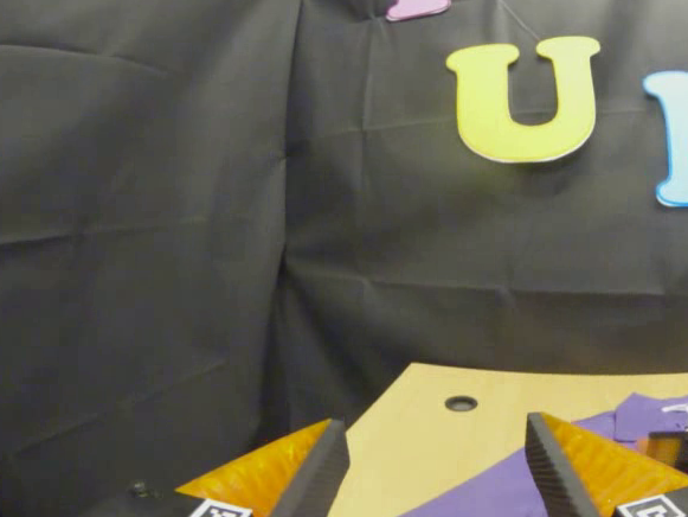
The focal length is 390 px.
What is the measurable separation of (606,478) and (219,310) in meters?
1.000

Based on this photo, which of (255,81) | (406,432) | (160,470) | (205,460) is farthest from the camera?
(255,81)

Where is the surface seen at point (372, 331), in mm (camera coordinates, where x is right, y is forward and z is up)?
(69, 974, -216)

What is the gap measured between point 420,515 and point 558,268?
575mm

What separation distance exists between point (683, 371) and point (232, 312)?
3.680ft

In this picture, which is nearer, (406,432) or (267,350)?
(406,432)

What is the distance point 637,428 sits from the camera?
15.03 inches

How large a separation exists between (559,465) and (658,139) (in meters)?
0.762

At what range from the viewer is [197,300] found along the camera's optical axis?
923mm

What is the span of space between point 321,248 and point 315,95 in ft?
1.717

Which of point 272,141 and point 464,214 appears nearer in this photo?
point 464,214

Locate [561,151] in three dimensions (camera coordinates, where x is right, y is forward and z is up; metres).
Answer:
(0.437, 0.654, 0.255)

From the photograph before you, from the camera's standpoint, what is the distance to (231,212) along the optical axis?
102.4cm

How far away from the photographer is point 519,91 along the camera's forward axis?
70.9 centimetres

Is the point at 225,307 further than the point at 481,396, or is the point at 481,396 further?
the point at 225,307

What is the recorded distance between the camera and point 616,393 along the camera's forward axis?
1.696ft

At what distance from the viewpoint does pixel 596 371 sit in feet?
2.074

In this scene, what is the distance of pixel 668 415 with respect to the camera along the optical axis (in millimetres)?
381

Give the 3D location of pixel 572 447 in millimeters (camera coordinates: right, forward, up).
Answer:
(71, 94, -73)

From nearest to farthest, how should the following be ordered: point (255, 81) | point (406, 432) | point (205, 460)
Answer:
point (406, 432)
point (205, 460)
point (255, 81)

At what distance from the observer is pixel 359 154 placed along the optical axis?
96.1 centimetres

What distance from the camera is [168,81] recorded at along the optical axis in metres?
0.805

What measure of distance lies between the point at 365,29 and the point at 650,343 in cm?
120.4
